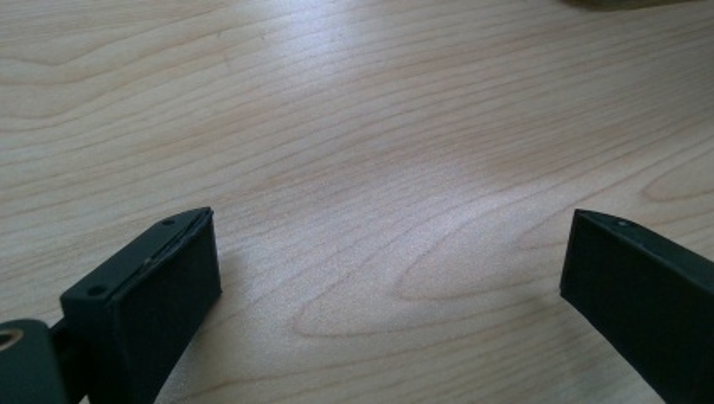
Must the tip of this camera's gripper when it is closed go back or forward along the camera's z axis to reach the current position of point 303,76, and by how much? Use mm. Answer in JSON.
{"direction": "forward", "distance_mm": 21}

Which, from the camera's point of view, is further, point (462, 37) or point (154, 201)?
point (462, 37)

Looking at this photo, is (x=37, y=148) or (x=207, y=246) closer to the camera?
(x=207, y=246)

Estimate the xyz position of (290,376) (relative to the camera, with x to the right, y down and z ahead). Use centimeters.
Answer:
(-1.6, 4.2, 8.8)

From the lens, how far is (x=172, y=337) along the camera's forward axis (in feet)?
0.222

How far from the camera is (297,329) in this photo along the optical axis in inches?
3.65

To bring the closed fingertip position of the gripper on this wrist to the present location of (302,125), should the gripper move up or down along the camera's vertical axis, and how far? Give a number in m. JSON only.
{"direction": "up", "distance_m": 0.032}

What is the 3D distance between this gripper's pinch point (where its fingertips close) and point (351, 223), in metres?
0.013

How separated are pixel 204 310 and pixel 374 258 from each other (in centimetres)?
4.5

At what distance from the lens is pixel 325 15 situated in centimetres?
15.1

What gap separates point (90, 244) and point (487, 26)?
165 millimetres

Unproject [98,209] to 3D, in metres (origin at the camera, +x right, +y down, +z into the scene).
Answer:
(-0.075, 0.002, 0.105)

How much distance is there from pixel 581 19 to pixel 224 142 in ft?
0.527

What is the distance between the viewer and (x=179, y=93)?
127 mm

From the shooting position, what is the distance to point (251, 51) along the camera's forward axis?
0.139 m

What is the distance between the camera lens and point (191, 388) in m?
0.085

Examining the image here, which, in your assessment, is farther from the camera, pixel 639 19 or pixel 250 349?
pixel 639 19

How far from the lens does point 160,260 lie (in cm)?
6.4

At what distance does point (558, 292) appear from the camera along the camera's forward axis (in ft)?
0.332

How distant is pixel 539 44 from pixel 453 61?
0.040 m

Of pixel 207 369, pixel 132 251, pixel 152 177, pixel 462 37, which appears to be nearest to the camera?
pixel 132 251

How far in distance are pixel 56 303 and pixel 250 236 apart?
0.166 feet

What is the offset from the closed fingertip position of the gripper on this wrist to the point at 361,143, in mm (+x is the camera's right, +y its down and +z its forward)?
(-9, -26, 9)

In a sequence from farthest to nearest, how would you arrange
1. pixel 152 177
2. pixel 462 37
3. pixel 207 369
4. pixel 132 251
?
pixel 462 37 → pixel 152 177 → pixel 207 369 → pixel 132 251

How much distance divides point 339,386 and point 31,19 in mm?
175

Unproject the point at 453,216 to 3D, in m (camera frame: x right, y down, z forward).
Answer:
(0.030, 0.005, 0.111)

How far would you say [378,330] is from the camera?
0.094 m
